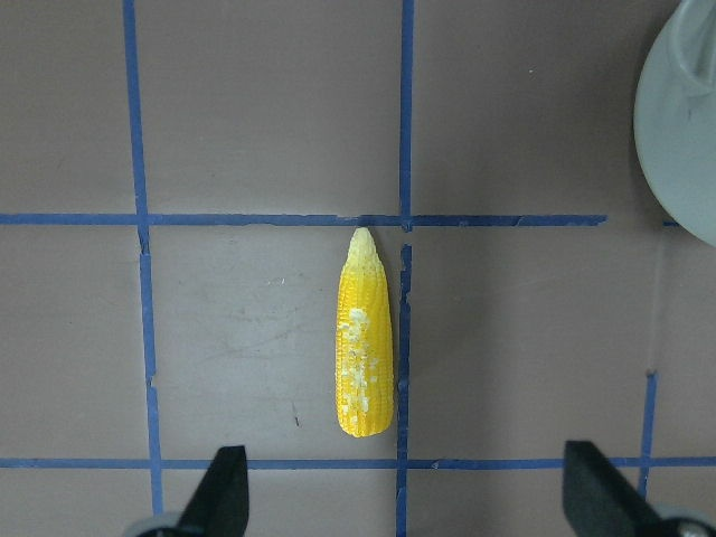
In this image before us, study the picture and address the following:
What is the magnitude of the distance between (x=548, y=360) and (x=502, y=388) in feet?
0.17

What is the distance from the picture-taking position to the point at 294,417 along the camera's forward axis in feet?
1.64

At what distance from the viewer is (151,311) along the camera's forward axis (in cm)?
48.2

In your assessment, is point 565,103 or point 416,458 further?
point 416,458

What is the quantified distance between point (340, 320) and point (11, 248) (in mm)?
308

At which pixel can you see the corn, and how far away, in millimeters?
(365,352), 447 millimeters

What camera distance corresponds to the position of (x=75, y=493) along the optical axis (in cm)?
50.9

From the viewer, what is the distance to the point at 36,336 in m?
0.48

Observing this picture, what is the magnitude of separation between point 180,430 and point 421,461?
9.27 inches

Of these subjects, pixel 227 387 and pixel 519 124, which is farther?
pixel 227 387

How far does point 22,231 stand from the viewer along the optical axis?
469 millimetres

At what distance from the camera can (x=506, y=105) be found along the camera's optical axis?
0.46 meters

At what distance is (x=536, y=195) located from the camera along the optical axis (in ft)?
1.54

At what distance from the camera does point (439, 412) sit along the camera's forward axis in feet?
1.65

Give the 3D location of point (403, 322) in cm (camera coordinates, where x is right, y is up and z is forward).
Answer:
(4.0, -4.9, 48.8)

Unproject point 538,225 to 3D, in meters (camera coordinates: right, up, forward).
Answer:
(0.163, 0.041, 0.475)

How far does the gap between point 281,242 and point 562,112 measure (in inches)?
10.89
